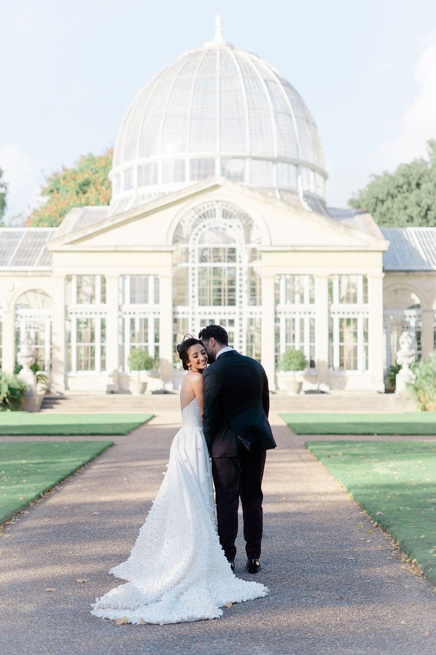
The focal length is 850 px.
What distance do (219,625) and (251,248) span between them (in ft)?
92.7

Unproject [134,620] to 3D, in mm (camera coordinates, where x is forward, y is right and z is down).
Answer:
(5332, -520, 1833)

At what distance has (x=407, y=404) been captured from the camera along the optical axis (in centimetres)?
2820

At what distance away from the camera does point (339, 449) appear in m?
15.0

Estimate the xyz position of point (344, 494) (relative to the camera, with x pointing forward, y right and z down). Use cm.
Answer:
(1031, 153, 202)

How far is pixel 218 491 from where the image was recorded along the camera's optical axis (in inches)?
256

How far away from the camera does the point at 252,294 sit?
110 feet

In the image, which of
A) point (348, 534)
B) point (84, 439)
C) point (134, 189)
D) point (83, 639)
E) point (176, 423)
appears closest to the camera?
point (83, 639)

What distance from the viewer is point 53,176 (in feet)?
178

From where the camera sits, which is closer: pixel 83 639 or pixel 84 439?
pixel 83 639

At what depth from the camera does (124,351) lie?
33062 millimetres

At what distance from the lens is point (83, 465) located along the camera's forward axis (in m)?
13.1

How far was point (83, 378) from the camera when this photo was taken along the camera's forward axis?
107ft

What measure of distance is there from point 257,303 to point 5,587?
27574 mm

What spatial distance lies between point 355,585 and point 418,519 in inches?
102

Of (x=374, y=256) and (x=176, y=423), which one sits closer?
(x=176, y=423)

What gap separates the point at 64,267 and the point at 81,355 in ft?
11.4

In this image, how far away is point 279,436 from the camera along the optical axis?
17.9 metres

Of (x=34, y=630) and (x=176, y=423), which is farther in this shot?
(x=176, y=423)

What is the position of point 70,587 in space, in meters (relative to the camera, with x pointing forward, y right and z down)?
(6.09, -1.05, 1.85)

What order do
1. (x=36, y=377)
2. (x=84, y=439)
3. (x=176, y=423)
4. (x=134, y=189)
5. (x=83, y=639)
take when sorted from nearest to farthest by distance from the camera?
(x=83, y=639) → (x=84, y=439) → (x=176, y=423) → (x=36, y=377) → (x=134, y=189)

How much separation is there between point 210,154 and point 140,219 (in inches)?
226

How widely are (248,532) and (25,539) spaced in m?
2.37
